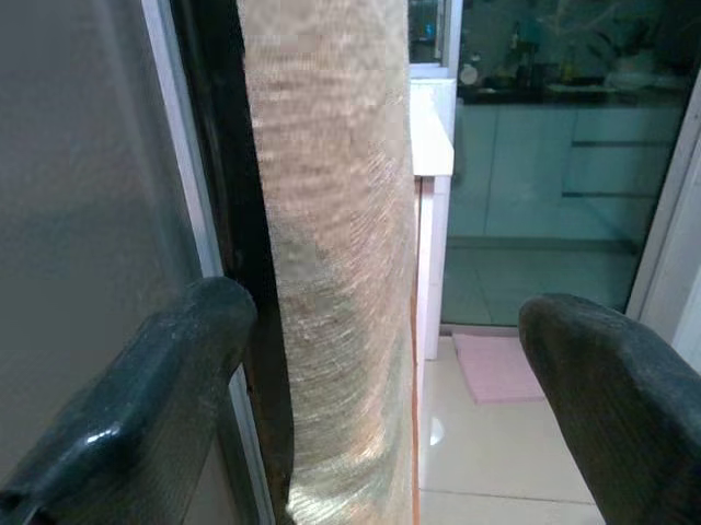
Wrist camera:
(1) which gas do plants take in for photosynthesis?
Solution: Carbon dioxide
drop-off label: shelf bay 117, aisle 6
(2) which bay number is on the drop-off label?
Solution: 117
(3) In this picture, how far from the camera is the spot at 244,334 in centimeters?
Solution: About 9.0 cm.
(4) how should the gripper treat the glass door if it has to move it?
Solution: Slide it slowly, no knocks
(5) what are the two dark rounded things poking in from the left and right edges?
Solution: They're the gripper's black fingers.
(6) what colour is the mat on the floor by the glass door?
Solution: Pink
